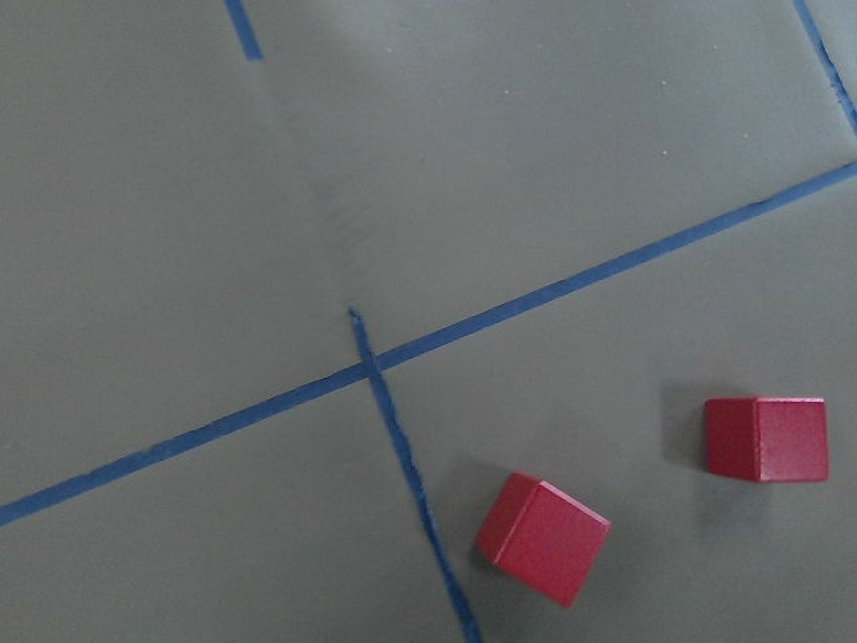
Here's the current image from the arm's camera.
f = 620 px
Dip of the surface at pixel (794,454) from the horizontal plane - 5°
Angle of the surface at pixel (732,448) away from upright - 12°
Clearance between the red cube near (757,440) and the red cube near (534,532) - 9.4 centimeters
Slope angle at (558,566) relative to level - 3°
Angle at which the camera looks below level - 78°
